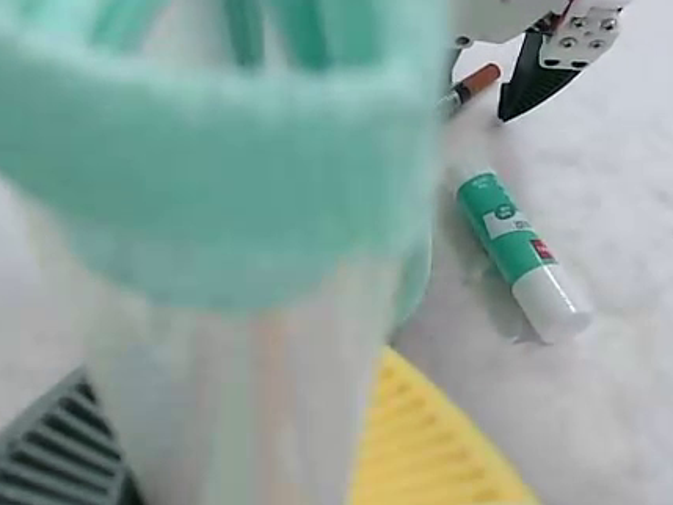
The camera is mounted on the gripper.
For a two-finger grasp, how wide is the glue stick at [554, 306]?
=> The physical width of the glue stick at [554, 306] comes out to 0.019 m.
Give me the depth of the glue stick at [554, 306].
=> The glue stick at [554, 306] is at a depth of 0.250 m.
